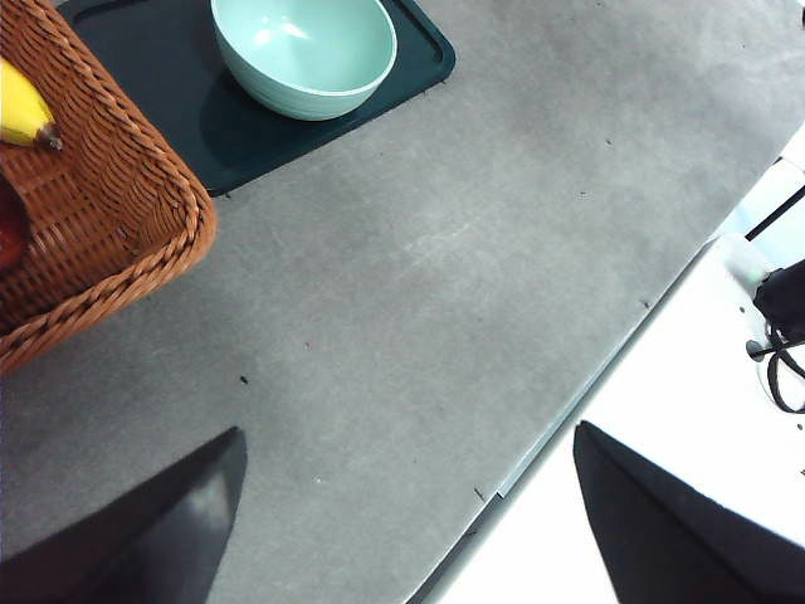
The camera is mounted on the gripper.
To hide the banana, which half of the photo should you cover, the left or right? left
Would the banana get closer to the centre if the camera's view shifted left? yes
